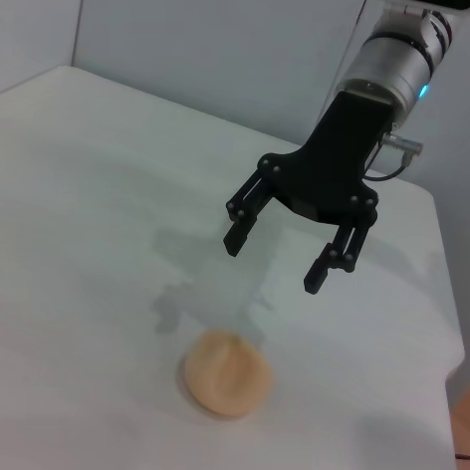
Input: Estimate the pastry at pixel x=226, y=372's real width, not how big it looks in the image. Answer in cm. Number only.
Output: 6.7
